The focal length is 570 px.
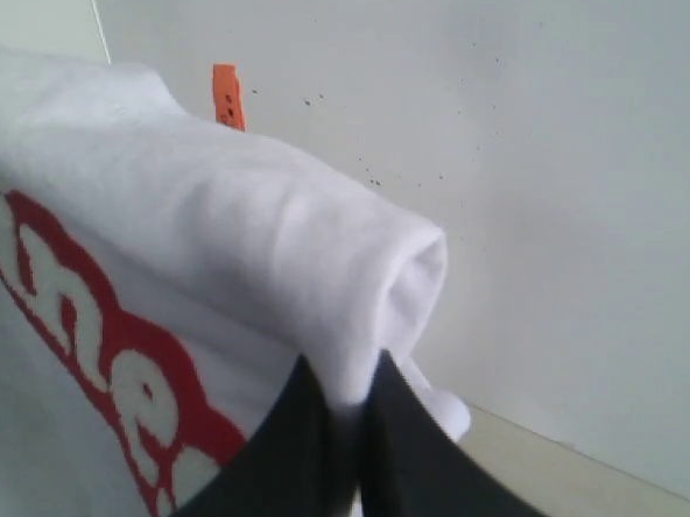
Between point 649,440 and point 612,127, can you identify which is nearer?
point 612,127

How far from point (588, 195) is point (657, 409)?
26.8 cm

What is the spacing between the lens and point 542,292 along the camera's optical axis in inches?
26.30

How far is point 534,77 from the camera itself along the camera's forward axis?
557mm

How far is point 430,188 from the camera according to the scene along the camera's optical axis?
0.690 metres

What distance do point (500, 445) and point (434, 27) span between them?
55.0 centimetres

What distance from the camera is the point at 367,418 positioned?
90mm

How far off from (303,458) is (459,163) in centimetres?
60.4

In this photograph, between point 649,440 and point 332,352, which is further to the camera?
point 649,440

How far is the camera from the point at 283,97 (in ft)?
2.465

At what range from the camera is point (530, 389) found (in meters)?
0.754

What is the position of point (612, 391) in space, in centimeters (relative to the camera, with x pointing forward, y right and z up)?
(68.2, 31.2, -15.5)

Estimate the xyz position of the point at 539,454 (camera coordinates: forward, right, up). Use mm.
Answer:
(781, 259, -261)

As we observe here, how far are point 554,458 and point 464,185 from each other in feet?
1.286

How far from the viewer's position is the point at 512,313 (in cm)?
70.9

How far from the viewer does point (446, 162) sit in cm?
66.1

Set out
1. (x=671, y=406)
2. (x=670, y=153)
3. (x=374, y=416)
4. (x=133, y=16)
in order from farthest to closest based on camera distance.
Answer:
(x=133, y=16)
(x=671, y=406)
(x=670, y=153)
(x=374, y=416)
